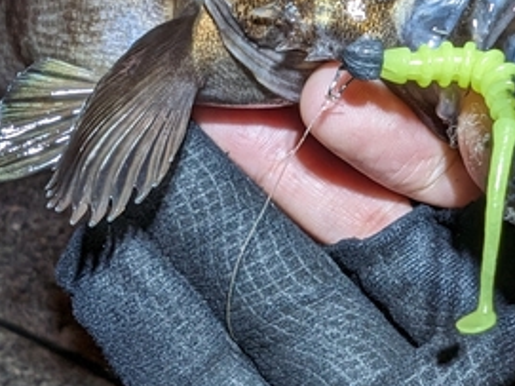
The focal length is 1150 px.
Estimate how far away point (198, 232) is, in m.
0.269
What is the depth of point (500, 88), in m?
0.209
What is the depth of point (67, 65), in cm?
26.8
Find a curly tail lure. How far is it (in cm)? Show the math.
Pixel: (500, 111)
Opposite edges: (428, 46), (493, 324)
Apparent span = √((493 − 428)² + (324 − 46)²) = 285 px
Actual span ≈ 5.3 cm
Distance from the camera = focal length × actual span ÷ apparent span = 1150 × 5.3 ÷ 285 = 21.4 cm
